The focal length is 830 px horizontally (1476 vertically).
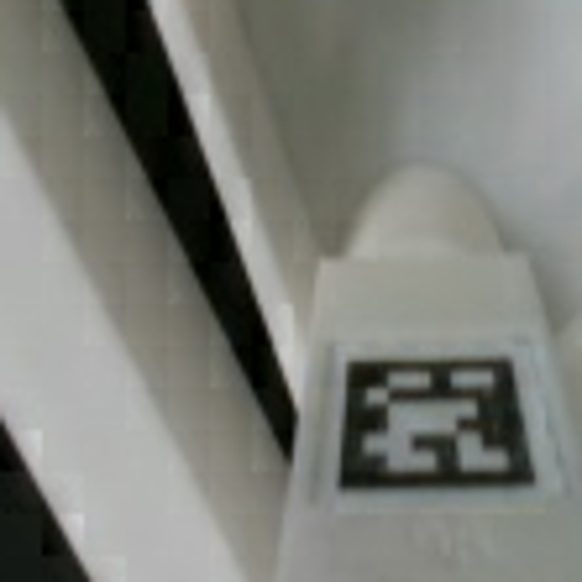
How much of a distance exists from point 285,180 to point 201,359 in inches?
0.87

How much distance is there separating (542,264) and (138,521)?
7.2cm

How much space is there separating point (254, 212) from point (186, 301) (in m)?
0.026

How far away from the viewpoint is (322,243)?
148 mm

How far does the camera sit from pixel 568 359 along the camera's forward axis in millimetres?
143

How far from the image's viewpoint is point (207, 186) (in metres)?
0.153

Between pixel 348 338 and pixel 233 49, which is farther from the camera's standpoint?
pixel 233 49

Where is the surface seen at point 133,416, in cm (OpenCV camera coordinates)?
(-2.4, 1.1, 13.1)

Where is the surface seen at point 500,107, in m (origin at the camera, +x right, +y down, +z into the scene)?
(0.036, -0.018, 0.138)

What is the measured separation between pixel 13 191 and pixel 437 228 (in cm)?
6.7

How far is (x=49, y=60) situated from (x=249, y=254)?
3.9 cm

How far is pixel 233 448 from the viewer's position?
5.57 inches

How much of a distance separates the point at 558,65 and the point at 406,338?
0.055 metres

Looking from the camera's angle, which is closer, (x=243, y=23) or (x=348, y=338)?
(x=348, y=338)

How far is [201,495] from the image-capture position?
13.2 centimetres

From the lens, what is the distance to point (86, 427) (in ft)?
0.435

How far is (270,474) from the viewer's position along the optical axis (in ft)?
0.486

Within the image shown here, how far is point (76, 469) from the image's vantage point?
0.134m

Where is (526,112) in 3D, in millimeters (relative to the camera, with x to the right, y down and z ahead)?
(40, -17, 138)

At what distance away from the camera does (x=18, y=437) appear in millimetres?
134
